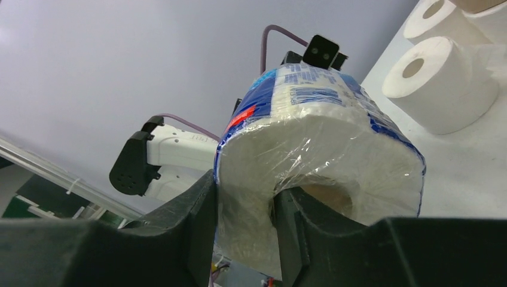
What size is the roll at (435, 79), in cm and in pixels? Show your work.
Actual span ≈ 14.3 cm
Edge pixels: (404, 54), (480, 116)
Span in pixels = √((480 - 404)² + (116 - 54)²) = 98 px
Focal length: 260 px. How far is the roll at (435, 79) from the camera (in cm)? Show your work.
Distance = focal length × actual span / span in pixels = 260 × 14.3 / 98 = 37.9 cm
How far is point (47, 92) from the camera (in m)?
0.700
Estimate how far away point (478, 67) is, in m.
0.336
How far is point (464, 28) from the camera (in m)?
0.384
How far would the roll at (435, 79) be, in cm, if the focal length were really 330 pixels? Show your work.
Distance = focal length × actual span / span in pixels = 330 × 14.3 / 98 = 48.2 cm
